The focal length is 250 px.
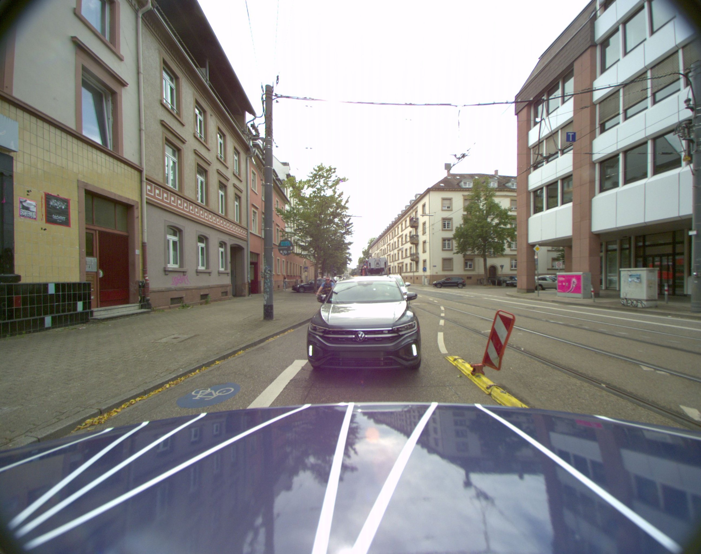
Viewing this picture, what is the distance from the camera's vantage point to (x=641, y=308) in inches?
410

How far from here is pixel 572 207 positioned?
15.5 metres

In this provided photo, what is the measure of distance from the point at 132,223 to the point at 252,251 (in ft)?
36.5

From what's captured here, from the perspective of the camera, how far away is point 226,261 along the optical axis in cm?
1531

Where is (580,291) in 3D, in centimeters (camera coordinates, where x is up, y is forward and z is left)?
(-67, 1422, -1323)

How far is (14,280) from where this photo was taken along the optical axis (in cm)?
536

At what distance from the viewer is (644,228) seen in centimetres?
1199

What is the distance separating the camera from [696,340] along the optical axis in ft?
20.0

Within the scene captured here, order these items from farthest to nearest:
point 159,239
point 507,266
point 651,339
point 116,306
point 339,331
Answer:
point 507,266
point 159,239
point 116,306
point 651,339
point 339,331

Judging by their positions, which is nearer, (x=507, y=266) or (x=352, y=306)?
(x=352, y=306)

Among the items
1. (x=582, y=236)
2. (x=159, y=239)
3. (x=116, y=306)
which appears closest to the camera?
(x=116, y=306)

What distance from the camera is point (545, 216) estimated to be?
17.6 meters

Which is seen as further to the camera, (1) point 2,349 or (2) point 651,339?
(2) point 651,339

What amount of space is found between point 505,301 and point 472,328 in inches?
399

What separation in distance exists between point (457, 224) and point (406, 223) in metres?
16.4

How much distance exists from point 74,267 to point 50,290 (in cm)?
87

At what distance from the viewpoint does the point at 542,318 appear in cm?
921

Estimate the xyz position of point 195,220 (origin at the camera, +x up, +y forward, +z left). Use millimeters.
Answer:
(2870, 11875, 7558)

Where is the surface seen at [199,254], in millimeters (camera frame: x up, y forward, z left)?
(1293, 12608, 7820)

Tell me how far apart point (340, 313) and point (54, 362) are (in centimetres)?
518

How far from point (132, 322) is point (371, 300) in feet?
25.0

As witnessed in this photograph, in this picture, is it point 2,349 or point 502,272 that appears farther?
point 502,272

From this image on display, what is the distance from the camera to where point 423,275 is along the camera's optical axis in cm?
4290
